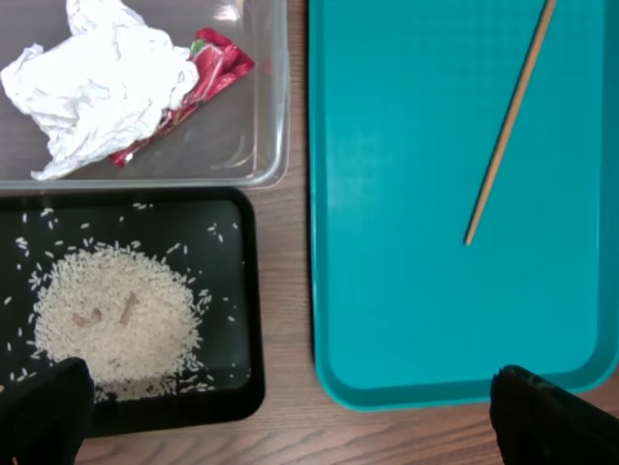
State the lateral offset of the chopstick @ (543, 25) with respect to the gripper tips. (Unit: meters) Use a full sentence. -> The lateral move that lines the hand up with the chopstick @ (543, 25) is 0.231 meters to the right.
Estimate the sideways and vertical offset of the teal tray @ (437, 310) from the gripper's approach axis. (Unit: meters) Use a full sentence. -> In the gripper's own frame, pointing the fingers straight at the teal tray @ (437, 310) calls for a shift of 0.134 meters to the right and 0.163 meters down.
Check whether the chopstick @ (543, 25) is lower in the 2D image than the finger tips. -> No.
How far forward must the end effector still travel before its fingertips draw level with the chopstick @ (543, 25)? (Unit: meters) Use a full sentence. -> The fingertips would draw level with the chopstick @ (543, 25) after a forward move of 0.360 meters.
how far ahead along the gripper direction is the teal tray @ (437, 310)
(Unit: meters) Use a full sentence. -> Along the gripper's pointing direction, the teal tray @ (437, 310) lies ahead of the fingertips by 0.248 meters.
